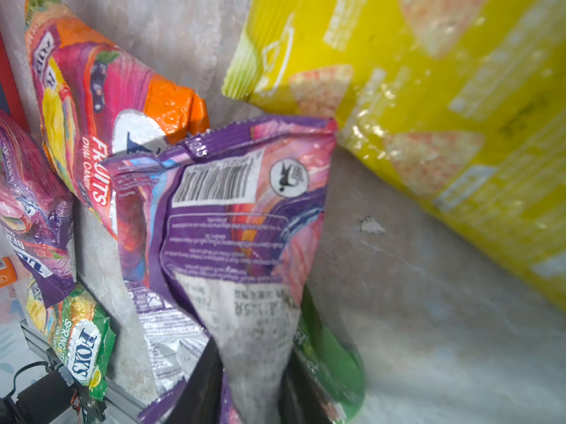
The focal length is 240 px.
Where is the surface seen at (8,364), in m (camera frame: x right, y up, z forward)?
(-0.647, -0.340, 0.470)

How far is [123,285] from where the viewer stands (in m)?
0.207

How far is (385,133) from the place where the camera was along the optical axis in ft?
0.233

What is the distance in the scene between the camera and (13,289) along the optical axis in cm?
48.5

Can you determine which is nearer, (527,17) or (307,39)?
(527,17)

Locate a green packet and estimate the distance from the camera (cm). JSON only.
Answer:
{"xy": [327, 353], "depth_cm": 11.6}

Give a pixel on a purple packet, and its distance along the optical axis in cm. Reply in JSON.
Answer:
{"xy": [231, 228], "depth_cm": 7.2}

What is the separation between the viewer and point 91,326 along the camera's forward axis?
0.784 feet

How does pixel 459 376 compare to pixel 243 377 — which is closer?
pixel 243 377

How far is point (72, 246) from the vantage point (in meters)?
0.216

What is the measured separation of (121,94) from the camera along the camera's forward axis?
4.17 inches

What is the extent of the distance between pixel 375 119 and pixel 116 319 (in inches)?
11.50

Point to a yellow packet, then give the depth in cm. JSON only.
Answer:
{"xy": [441, 110], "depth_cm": 6.3}

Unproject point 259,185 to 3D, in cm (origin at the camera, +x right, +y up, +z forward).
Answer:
(-0.8, 0.7, 7.2)

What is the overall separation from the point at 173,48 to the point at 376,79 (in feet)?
0.366

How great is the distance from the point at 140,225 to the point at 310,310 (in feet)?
0.288

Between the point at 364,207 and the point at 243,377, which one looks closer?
the point at 243,377

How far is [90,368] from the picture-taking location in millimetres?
258

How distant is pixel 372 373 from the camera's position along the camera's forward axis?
0.386 feet

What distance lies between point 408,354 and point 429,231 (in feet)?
0.169
